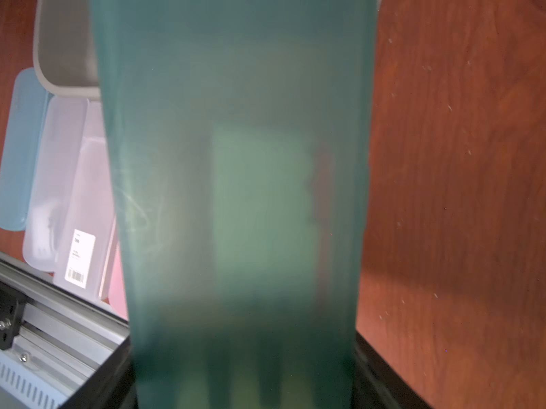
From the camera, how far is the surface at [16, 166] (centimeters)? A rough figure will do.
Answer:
27cm
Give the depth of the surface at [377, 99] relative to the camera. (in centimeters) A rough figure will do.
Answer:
22cm
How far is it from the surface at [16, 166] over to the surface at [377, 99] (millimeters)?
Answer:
448mm
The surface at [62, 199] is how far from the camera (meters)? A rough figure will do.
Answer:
0.25m
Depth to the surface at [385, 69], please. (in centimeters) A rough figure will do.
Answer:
22cm
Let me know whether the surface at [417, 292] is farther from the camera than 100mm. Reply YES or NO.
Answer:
YES
